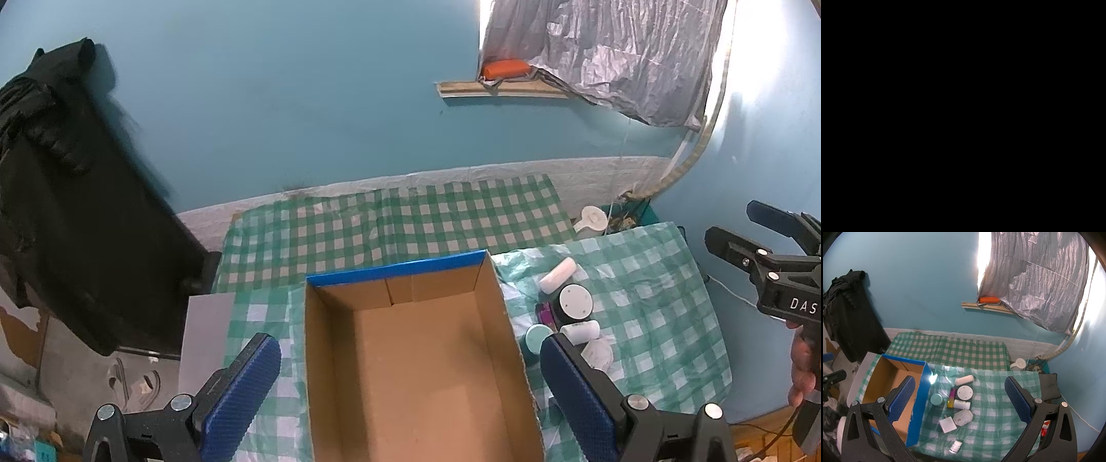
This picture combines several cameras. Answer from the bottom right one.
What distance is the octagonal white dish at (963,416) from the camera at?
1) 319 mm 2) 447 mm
1)
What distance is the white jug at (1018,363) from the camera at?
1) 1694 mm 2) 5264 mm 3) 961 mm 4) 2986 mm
3)
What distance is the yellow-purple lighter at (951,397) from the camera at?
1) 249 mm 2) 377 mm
2)
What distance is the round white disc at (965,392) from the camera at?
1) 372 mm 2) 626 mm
1)
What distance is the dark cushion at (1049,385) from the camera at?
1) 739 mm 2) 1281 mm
1)
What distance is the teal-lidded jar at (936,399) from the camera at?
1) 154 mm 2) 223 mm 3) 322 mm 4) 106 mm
3)
